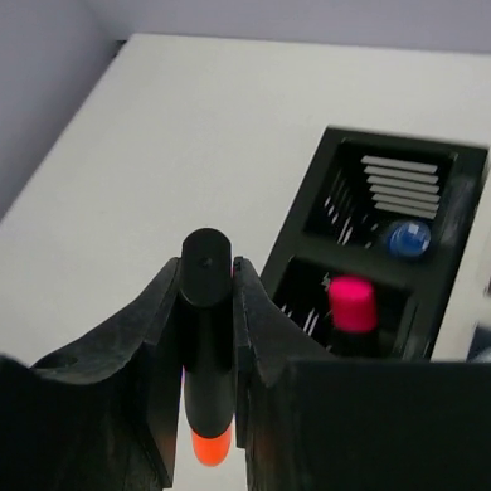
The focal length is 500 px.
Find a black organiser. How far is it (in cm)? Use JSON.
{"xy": [366, 180], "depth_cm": 37.0}
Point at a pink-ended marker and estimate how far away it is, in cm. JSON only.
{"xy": [353, 306], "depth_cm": 29.0}
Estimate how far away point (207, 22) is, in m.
0.661
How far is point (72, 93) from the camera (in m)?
0.772
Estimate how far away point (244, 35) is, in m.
0.647
